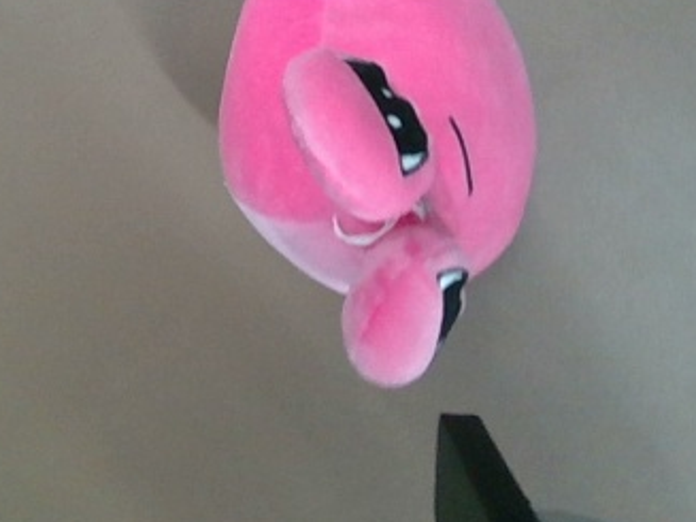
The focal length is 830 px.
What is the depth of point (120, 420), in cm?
53.6
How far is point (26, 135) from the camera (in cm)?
48.6
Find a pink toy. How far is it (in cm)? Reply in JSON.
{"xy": [375, 126], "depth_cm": 26.5}
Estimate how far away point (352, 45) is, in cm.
32.0
